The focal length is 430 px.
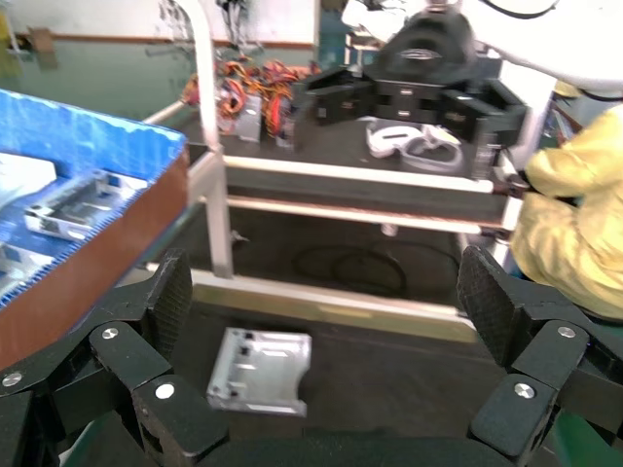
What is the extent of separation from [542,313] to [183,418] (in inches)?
3.77

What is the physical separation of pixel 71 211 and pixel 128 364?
32.0 centimetres

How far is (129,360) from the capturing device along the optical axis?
0.307 ft

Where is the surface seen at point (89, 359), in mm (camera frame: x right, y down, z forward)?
(-56, 32, 103)

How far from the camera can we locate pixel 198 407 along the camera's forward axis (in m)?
0.081

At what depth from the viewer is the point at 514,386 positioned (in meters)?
0.086

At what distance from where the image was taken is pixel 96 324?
0.108 m

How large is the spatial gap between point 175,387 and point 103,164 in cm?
40.8

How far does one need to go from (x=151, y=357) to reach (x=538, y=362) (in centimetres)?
8.7

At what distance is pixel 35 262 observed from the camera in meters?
0.300

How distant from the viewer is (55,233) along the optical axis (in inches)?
13.55

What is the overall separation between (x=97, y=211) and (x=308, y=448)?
0.366 meters

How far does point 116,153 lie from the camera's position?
42.1 cm

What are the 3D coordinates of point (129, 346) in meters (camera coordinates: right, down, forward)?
(-0.043, 0.027, 0.098)

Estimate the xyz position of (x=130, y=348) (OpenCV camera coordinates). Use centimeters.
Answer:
(-4.2, 2.7, 9.8)

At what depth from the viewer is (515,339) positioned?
0.122 metres

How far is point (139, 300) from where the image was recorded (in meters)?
0.121

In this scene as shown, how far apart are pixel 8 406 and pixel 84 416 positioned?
21mm
